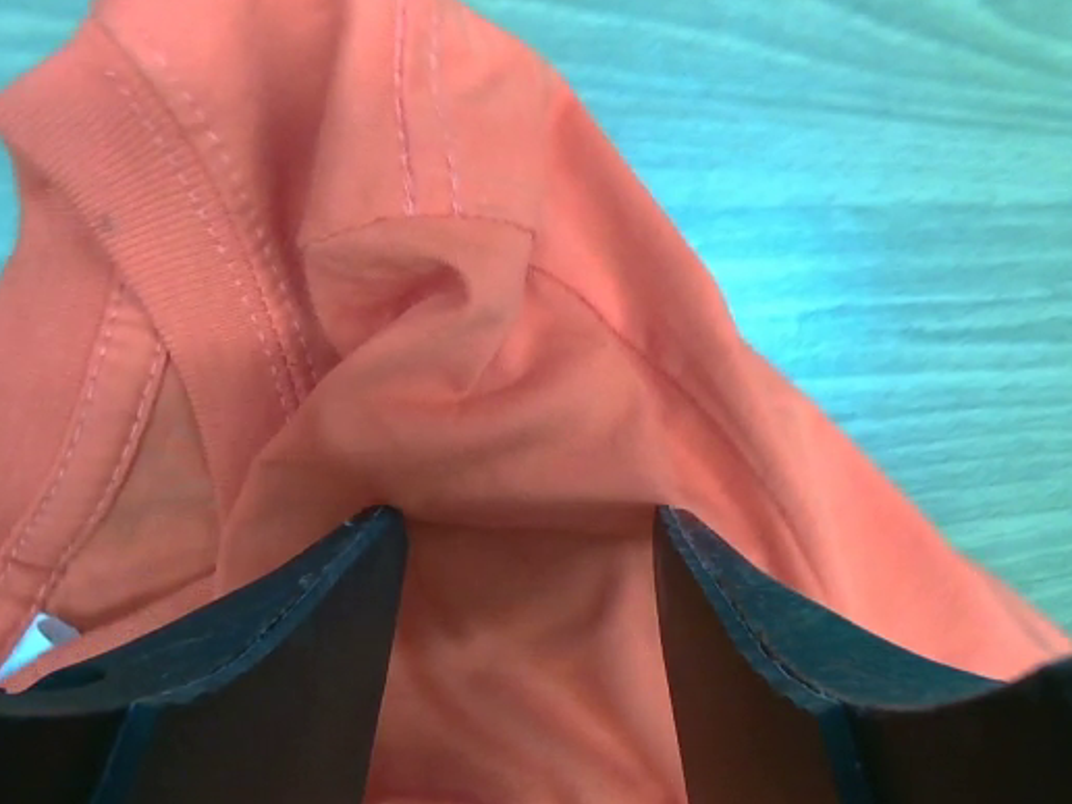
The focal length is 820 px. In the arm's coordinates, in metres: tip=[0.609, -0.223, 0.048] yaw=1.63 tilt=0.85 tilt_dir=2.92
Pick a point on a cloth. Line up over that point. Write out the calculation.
Cloth: at (337, 264)
Where the gripper would land: (526, 521)
Gap right in the image: about -0.032 m
Gap up in the image: about 0.046 m
Image right, in the arm's axes = (cos(yaw), sin(yaw)) = (cos(1.63), sin(1.63)) = (-0.059, 0.998)
Image up, in the arm's axes = (-sin(yaw), cos(yaw)) = (-0.998, -0.059)
Move = gap right * image right + gap up * image up = -0.032 * (-0.059, 0.998) + 0.046 * (-0.998, -0.059) = (-0.044, -0.035) m
Target = tip + move = (0.609, -0.223) + (-0.044, -0.035) = (0.565, -0.258) m
Distance to move = sqrt((-0.044)^2 + (-0.035)^2) = 0.056 m
Already lined up (within 0.02 m)? 0.056 >= 0.02, so no
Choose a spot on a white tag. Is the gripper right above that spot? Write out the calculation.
White tag: at (46, 630)
Where the gripper would land: (526, 521)
Gap right in the image: about -0.082 m
Gap up in the image: about -0.015 m
Image right, in the arm's axes = (cos(yaw), sin(yaw)) = (cos(1.63), sin(1.63)) = (-0.059, 0.998)
Image up, in the arm's axes = (-sin(yaw), cos(yaw)) = (-0.998, -0.059)
Move = gap right * image right + gap up * image up = -0.082 * (-0.059, 0.998) + (-0.015) * (-0.998, -0.059) = (0.020, -0.081) m
Target = tip + move = (0.609, -0.223) + (0.020, -0.081) = (0.629, -0.304) m
Distance to move = sqrt(0.020^2 + (-0.081)^2) = 0.083 m
Lined up (within 0.02 m)? 0.083 >= 0.02, so no
